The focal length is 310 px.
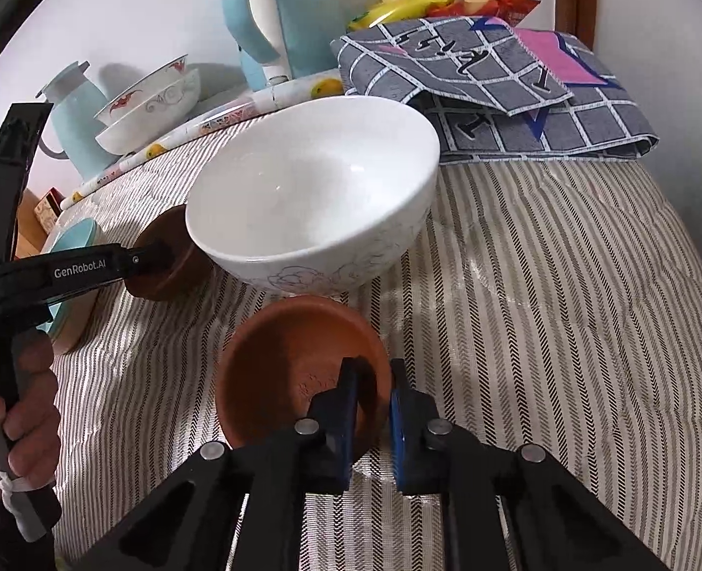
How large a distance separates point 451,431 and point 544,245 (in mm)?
124

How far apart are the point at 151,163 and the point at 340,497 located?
17.08 inches

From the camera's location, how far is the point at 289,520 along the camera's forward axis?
4.7cm

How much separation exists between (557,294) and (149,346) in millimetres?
246

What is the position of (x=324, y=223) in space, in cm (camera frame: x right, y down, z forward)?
(-1.5, -3.4, 16.9)

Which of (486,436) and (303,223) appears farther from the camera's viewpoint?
(303,223)

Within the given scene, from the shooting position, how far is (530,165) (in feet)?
0.588

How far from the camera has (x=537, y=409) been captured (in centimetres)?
10.6

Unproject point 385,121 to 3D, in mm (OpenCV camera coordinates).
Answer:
(17, -88, 146)

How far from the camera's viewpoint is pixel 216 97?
40.6cm

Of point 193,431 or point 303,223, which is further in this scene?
point 303,223

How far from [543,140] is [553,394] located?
0.606 feet

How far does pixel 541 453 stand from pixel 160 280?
0.215 metres

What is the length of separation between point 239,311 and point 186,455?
0.088 m

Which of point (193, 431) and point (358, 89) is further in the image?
point (358, 89)

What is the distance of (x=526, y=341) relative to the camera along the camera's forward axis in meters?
0.122

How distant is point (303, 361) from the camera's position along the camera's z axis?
5.11 inches

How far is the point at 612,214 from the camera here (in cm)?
14.5

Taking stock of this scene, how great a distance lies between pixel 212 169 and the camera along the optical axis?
0.148 m

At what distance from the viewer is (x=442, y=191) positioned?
0.180 meters

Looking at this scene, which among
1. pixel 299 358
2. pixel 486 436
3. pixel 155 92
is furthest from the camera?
pixel 155 92

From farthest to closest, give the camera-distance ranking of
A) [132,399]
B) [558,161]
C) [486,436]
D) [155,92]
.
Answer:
[155,92] → [558,161] → [132,399] → [486,436]

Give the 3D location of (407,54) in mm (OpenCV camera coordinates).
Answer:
(45, -201, 205)
